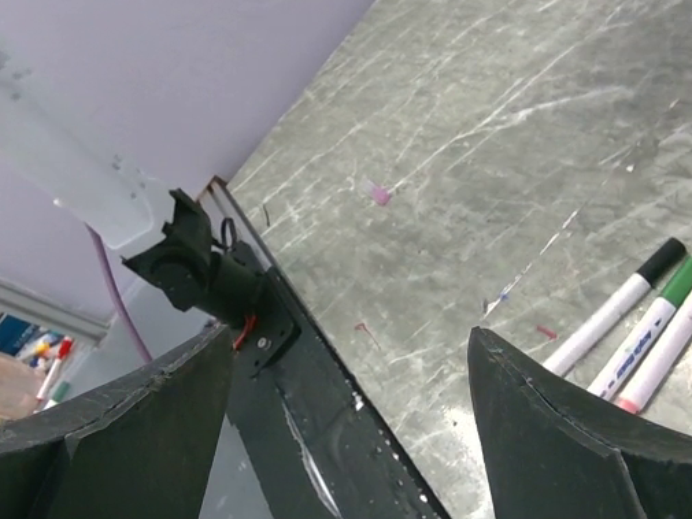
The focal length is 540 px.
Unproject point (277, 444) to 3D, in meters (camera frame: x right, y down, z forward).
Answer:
(-0.059, 0.160, 0.464)

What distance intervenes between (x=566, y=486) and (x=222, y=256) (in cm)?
50.5

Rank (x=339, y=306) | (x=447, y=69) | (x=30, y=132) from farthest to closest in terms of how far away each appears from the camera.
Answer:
(x=447, y=69)
(x=339, y=306)
(x=30, y=132)

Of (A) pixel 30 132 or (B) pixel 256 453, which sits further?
(B) pixel 256 453

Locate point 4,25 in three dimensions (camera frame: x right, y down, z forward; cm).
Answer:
(-39.3, -27.0, 63.6)

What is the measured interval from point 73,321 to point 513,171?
67.0 centimetres

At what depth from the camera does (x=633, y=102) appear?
391mm

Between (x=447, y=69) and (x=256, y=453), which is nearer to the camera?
(x=256, y=453)

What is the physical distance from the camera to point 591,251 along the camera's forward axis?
0.357 metres

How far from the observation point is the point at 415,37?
640mm

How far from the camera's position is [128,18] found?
2.229ft

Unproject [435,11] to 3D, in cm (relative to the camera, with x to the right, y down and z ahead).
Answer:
(10.6, -29.4, 63.9)

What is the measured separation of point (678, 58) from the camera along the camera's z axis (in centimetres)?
38.3

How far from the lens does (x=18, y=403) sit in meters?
0.859

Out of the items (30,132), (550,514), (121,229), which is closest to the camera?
(550,514)

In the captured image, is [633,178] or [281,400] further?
[281,400]

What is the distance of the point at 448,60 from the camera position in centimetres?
57.4

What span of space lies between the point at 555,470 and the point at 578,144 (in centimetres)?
38.0

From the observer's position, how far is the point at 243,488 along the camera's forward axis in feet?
1.533

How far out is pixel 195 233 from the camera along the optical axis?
1.691 ft

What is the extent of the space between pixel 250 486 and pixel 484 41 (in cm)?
48.4

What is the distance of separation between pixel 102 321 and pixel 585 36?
0.746 m

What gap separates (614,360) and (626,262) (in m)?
0.070
